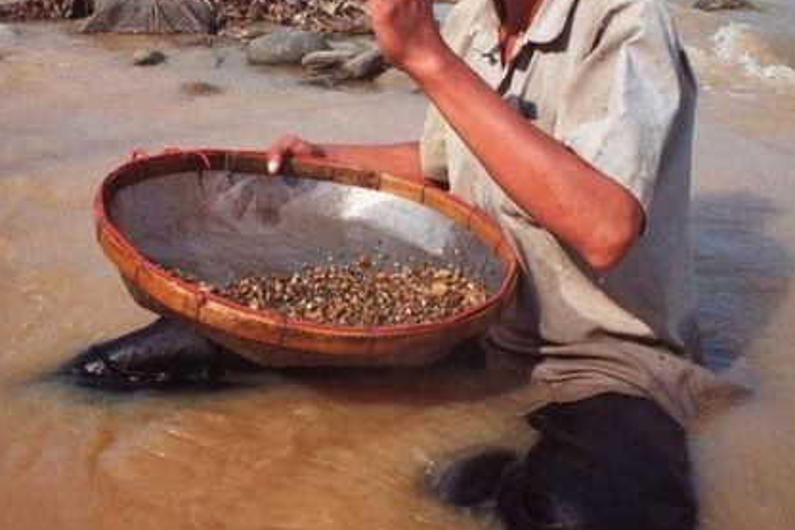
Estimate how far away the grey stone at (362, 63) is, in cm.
483.0
